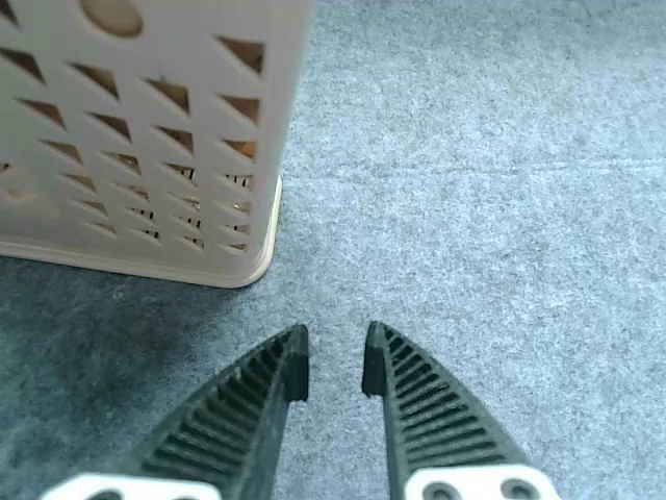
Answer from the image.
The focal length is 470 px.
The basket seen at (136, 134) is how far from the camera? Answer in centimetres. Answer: ~11.7 centimeters.
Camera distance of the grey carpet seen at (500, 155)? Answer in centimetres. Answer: ~27.8 centimeters.
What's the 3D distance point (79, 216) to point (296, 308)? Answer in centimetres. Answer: ~9.3 centimeters.
